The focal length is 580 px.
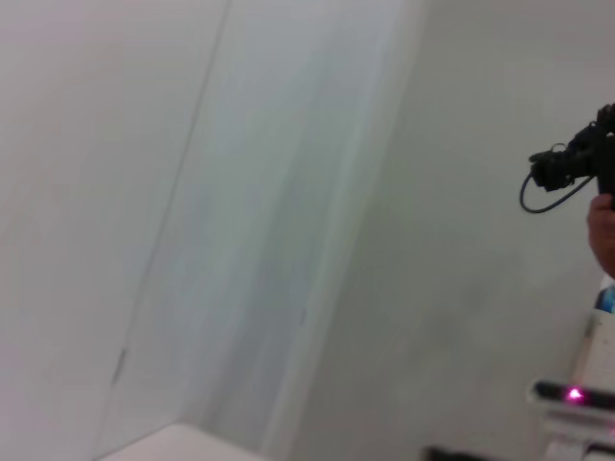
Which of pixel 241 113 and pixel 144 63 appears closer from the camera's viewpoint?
pixel 144 63

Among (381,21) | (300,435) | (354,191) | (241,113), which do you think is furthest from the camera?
(300,435)

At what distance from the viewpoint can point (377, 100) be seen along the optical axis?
122.2 cm

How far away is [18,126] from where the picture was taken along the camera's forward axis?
0.420 m

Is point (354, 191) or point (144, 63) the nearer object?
point (144, 63)

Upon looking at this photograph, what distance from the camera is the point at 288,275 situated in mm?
1073

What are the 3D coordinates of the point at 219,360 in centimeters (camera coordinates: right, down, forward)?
(-12.7, 19.8, 91.1)

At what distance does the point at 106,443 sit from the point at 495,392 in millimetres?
1052

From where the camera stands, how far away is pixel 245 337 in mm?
977

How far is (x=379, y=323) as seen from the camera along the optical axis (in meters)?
1.507

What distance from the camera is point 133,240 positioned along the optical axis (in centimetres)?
59.1

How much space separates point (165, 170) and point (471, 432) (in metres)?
1.162

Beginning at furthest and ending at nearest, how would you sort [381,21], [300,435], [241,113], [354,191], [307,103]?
[300,435]
[354,191]
[381,21]
[307,103]
[241,113]

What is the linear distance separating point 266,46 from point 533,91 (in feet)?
3.285

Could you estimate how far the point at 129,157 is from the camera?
0.542 meters

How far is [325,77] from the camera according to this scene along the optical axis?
36.28 inches

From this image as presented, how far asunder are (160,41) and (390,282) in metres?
1.082

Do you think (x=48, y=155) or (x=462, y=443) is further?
(x=462, y=443)

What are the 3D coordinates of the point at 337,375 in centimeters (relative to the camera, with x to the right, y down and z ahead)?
(9.3, 36.7, 151.5)

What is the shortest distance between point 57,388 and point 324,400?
103.8 cm

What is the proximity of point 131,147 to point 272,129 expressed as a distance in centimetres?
29.5

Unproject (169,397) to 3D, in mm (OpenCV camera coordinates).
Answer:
(-178, 221, 793)

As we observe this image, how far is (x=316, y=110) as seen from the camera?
0.933 meters
